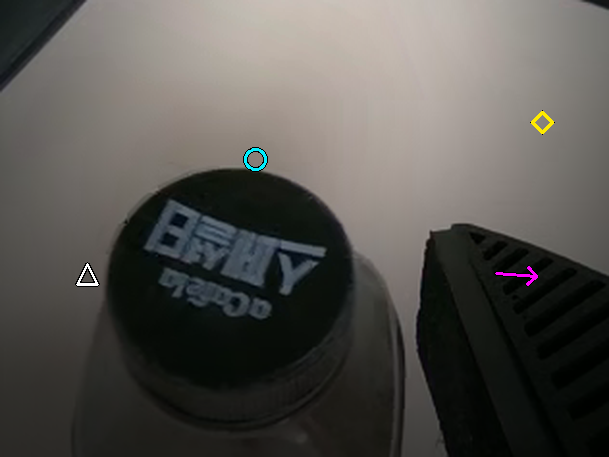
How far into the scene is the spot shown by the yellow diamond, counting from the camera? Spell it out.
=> thirty-four centimetres
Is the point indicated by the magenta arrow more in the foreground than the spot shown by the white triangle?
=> yes
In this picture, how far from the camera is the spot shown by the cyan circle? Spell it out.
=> thirty-two centimetres
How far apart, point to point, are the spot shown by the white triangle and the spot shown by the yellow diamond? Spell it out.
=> twenty-one centimetres
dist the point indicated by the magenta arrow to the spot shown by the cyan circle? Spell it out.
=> twenty-three centimetres
